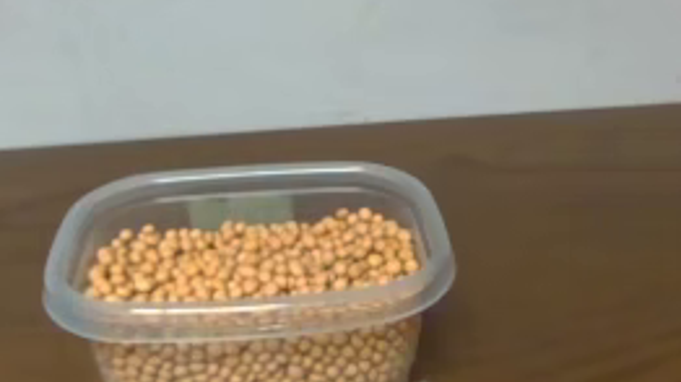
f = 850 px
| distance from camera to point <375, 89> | 61.9 cm |
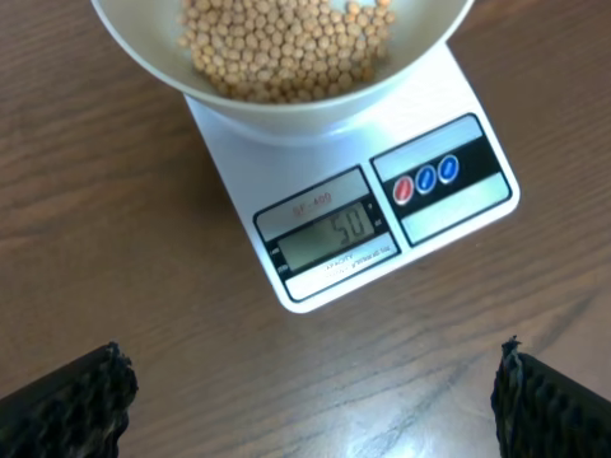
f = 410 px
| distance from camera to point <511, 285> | 24.1 cm |
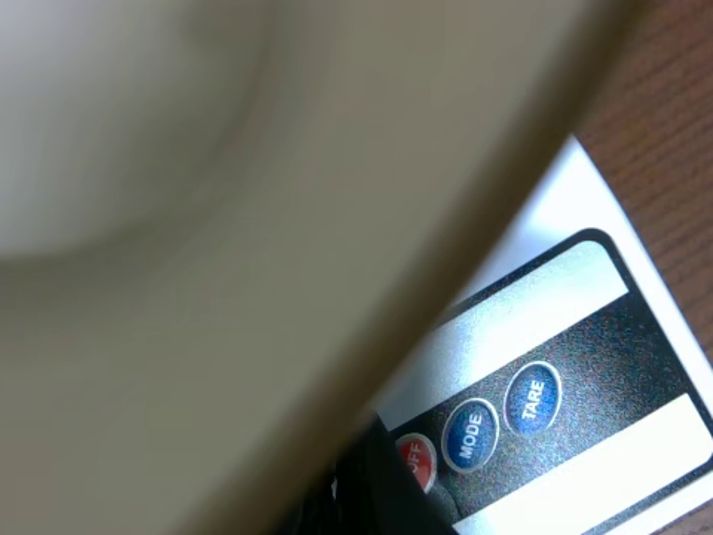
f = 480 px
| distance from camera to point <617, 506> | 9.8 cm |
